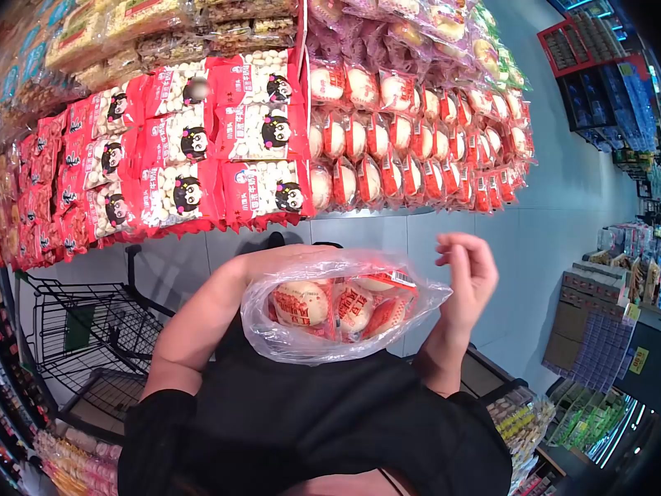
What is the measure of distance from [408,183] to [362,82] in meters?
0.18

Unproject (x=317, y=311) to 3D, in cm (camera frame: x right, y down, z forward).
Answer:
(-1.3, 6.7, 26.1)

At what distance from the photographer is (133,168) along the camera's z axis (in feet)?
0.80

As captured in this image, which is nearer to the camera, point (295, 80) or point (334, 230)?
point (295, 80)

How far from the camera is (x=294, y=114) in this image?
277mm

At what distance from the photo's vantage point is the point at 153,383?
24.6 cm

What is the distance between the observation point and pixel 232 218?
29.0 centimetres

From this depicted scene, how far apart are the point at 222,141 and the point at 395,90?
0.867ft

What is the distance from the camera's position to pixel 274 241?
1404 millimetres

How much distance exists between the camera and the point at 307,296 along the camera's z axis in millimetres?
248

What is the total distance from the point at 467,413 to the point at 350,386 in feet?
0.51

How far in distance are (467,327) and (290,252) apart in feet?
0.80

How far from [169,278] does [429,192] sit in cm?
150.1

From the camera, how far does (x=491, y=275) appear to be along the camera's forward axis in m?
0.26

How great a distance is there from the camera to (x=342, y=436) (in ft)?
0.59

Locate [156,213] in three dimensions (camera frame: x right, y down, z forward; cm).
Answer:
(-20.2, -4.0, 24.3)

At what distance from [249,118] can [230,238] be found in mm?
1241

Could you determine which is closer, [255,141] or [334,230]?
[255,141]

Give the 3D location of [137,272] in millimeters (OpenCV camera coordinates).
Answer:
(-1190, 154, 1225)

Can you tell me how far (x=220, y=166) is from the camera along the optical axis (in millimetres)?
284
